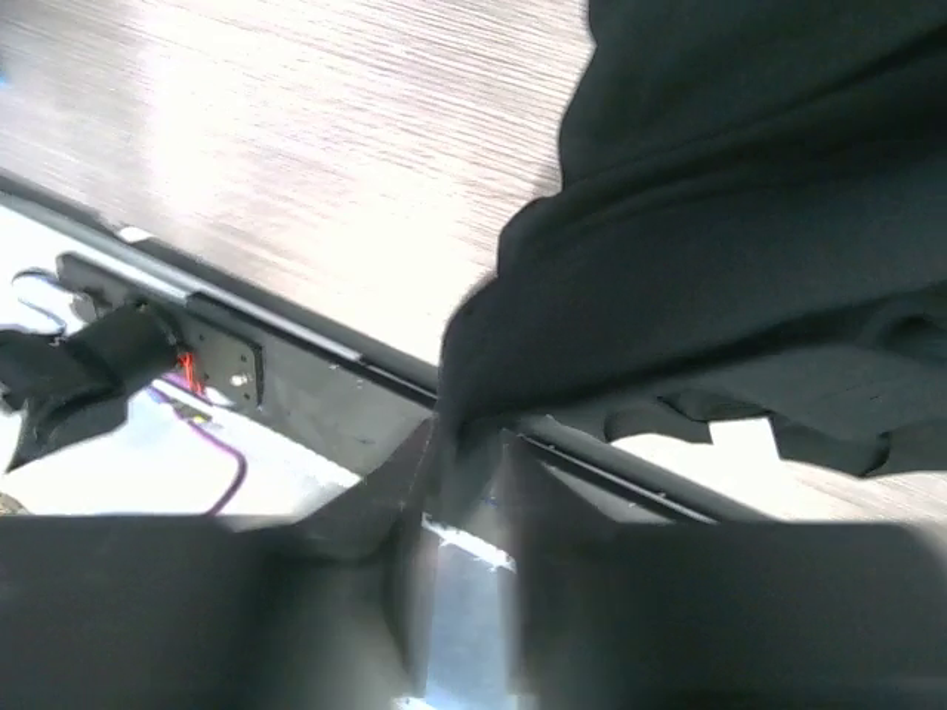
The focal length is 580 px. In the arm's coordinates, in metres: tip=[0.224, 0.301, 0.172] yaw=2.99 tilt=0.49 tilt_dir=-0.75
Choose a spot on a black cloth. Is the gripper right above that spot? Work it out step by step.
Black cloth: at (755, 144)
Where the gripper would land: (593, 240)
Offset right in the image ≈ 0.053 m
Offset up in the image ≈ 0.044 m
Image right, in the arm's axes = (cos(yaw), sin(yaw)) = (cos(2.99), sin(2.99)) = (-0.989, 0.151)
Image up, in the arm's axes = (-sin(yaw), cos(yaw)) = (-0.151, -0.989)
Move = offset right · image right + offset up · image up = 0.053 · (-0.989, 0.151) + 0.044 · (-0.151, -0.989) = (-0.059, -0.036) m
New position = tip + move = (0.224, 0.301) + (-0.059, -0.036) = (0.165, 0.265) m
Distance to move = √((-0.059)² + (-0.036)²) = 0.069 m
Lined up (within 0.02 m)? 0.069 ≥ 0.02, so no
